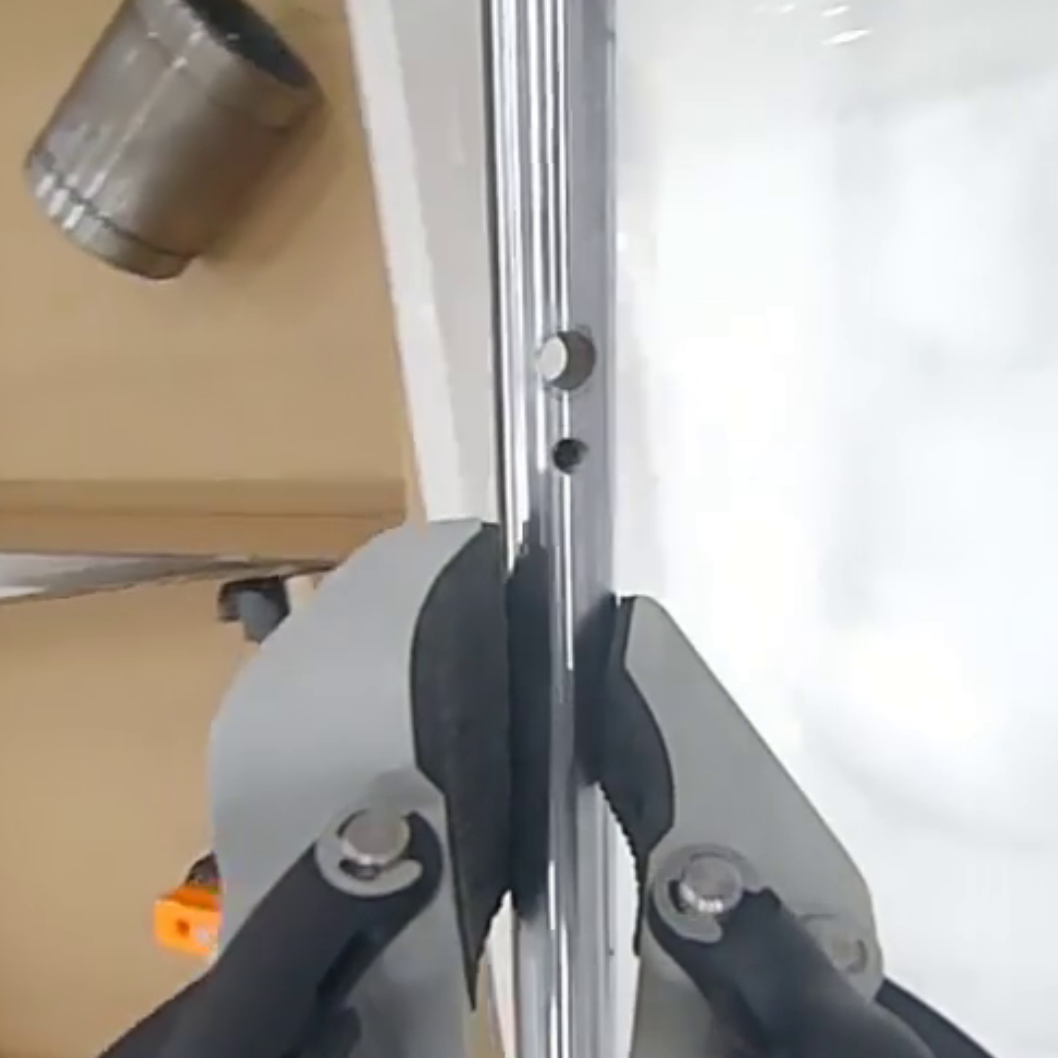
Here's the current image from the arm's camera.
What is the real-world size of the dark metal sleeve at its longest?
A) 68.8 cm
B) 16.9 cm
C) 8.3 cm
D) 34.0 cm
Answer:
C
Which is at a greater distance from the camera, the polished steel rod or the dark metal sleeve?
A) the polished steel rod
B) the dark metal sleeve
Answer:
B
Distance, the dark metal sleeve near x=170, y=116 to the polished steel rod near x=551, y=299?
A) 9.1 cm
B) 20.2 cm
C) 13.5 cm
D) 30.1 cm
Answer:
B
